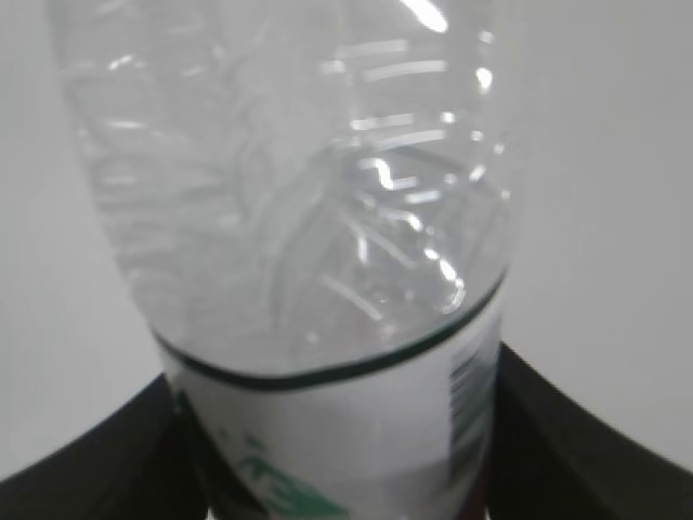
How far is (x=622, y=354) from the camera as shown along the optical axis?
266 millimetres

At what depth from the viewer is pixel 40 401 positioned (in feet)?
0.85

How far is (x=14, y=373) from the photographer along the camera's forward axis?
26.1cm

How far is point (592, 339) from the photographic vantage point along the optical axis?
0.873ft

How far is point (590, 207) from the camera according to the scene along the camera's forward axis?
0.888ft

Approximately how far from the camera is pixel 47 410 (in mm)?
259

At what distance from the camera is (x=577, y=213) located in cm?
27.2

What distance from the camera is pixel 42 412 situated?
259mm
